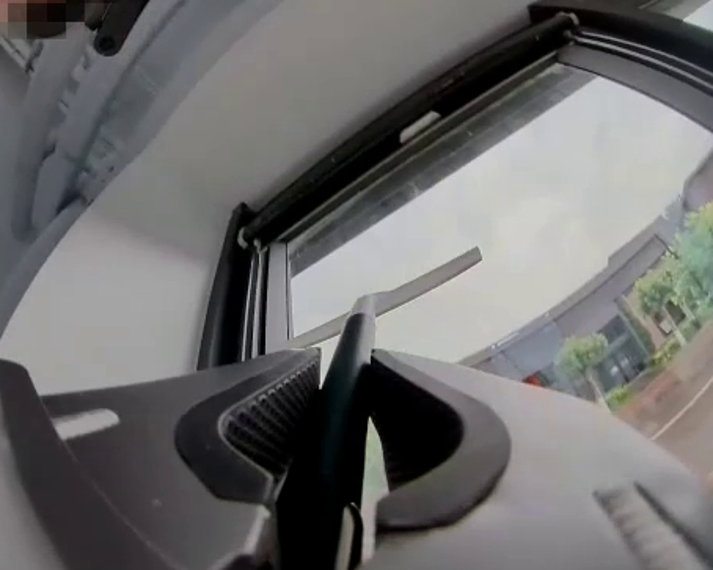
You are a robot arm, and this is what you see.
Could you estimate how far the point at 190,168 is from the camera, in meters? Round it.
0.42
Compared with the point at 149,322, is the point at 258,310 farther from the camera? True or false?
true
Quick one: depth of the point at 281,270, in meters? Round it.
0.48
So how far away from us is the point at 426,120 in this picture, in meters? Round it.
0.31
What distance separates the point at 374,65 from the camera, in meters? Round it.
0.33
How far is the point at 426,120 to the point at 190,168, in meters? Round it.
0.50
